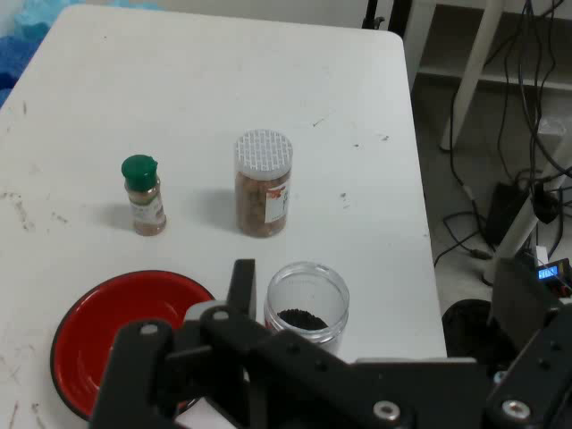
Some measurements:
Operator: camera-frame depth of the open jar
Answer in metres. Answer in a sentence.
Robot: From where the picture was taken, the open jar is about 0.406 meters away.
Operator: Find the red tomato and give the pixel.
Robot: I can't tell, because I don't see any red tomato.
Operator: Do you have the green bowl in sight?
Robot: No
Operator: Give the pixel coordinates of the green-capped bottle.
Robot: <143, 194>
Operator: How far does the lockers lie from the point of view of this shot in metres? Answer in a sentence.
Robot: I can't find the lockers in this picture.
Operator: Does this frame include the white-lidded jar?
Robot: Yes
